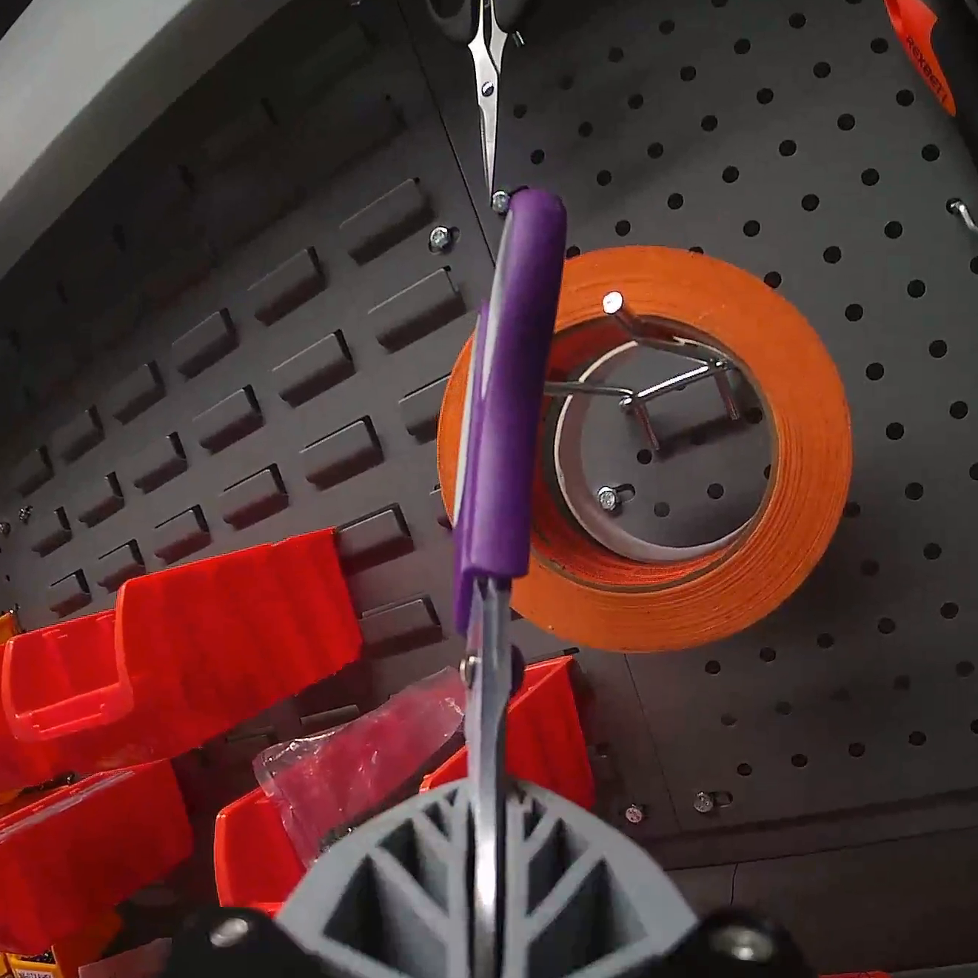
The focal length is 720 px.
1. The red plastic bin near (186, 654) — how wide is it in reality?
Approximately 7.3 centimeters
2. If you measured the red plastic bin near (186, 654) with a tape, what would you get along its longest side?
Approximately 17.5 centimeters
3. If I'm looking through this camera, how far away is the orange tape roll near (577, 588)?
Approximately 21.1 centimeters
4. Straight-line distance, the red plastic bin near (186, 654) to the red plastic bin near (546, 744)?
Approximately 15.6 centimeters
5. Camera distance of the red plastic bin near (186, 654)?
Approximately 29.3 centimeters
